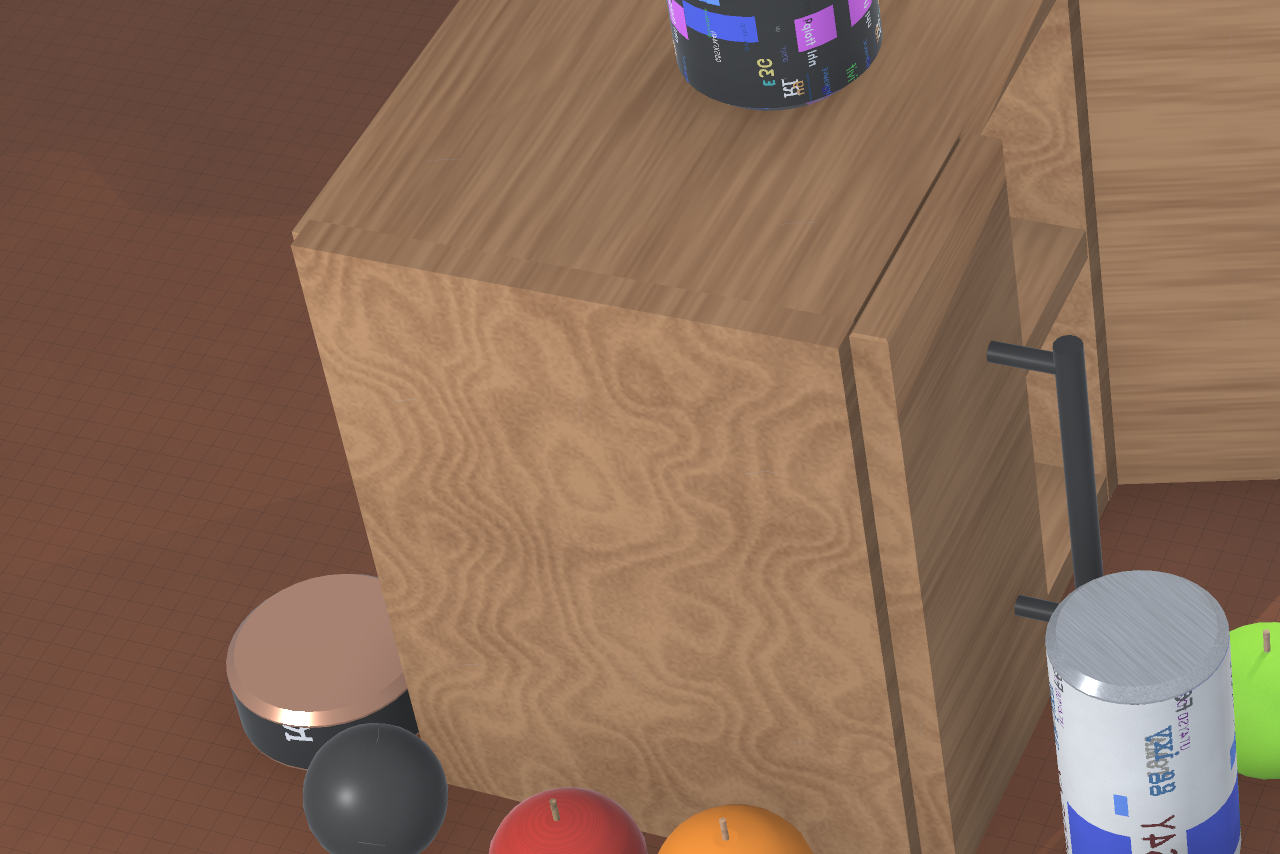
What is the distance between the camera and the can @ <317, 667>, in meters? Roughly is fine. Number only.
1.6

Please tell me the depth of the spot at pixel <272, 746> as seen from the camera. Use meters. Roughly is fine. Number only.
1.6

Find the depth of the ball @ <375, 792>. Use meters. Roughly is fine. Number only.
1.5

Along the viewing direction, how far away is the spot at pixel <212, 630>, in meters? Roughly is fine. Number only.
1.7

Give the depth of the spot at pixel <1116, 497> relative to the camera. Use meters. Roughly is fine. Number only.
1.6

